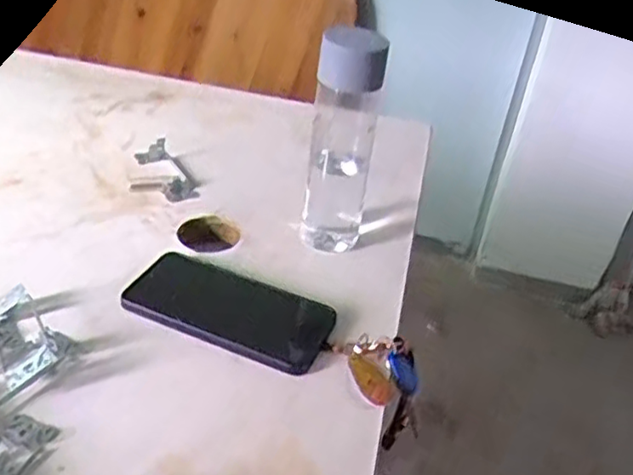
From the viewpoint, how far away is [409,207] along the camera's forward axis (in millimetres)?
702

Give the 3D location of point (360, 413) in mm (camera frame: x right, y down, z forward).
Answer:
(31, 124, 475)

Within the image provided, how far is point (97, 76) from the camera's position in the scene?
2.997 feet

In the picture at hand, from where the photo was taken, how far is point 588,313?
157.7 cm

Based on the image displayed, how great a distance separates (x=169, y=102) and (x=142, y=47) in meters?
0.806

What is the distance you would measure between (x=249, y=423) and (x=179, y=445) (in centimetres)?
4.9

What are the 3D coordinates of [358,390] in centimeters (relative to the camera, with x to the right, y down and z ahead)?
(3.1, 11.2, 49.2)

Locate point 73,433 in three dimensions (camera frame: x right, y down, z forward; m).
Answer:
(-0.159, 0.129, 0.440)

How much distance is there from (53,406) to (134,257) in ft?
0.539

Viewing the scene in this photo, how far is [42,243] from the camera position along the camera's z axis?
1.938 feet

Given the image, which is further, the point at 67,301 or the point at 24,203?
the point at 24,203

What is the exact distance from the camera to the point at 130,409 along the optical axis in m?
0.458

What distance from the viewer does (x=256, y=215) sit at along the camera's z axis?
28.96 inches

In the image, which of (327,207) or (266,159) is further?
(266,159)

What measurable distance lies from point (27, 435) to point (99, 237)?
0.216 metres

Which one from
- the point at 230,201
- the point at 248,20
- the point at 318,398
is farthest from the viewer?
the point at 248,20

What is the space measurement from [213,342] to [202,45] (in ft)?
3.992

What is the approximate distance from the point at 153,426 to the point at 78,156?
0.381 meters

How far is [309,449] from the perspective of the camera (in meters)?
0.450

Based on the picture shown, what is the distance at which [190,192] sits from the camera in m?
0.691

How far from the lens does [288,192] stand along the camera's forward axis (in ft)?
2.321

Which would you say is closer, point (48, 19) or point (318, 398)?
point (318, 398)

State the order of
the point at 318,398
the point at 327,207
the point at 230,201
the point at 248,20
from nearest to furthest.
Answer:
1. the point at 318,398
2. the point at 327,207
3. the point at 230,201
4. the point at 248,20
